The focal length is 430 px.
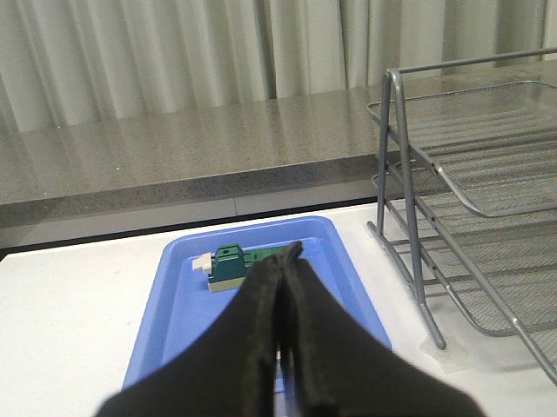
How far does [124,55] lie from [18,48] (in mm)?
275

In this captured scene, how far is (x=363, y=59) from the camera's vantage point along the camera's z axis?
122.6 cm

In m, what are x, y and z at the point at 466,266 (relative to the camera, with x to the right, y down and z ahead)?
(0.154, 0.064, 0.353)

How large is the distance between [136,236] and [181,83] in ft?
2.019

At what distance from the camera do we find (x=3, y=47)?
1.144 meters

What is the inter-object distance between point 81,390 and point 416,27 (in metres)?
1.175

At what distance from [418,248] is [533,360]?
14.7 cm

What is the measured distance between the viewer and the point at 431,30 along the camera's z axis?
47.39 inches

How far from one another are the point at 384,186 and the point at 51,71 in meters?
1.028

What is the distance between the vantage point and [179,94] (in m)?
1.240

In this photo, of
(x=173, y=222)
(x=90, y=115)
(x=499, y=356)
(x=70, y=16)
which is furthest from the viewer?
(x=90, y=115)

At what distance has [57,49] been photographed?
1.164 metres

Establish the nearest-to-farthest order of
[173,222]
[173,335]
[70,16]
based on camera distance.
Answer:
[173,335]
[173,222]
[70,16]

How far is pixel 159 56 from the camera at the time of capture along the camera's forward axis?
117.6cm

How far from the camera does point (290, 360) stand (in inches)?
3.44

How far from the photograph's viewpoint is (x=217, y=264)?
0.560m

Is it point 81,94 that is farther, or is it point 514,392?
point 81,94

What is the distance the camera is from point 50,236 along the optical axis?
2.501ft

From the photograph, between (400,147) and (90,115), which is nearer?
(400,147)

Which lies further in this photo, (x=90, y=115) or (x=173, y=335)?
(x=90, y=115)

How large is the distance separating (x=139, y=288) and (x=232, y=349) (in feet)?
1.921

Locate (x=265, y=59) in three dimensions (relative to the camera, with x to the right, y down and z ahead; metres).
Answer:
(-0.038, -0.371, 1.222)

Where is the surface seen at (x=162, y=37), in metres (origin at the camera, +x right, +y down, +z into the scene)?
(-0.316, -0.410, 1.161)
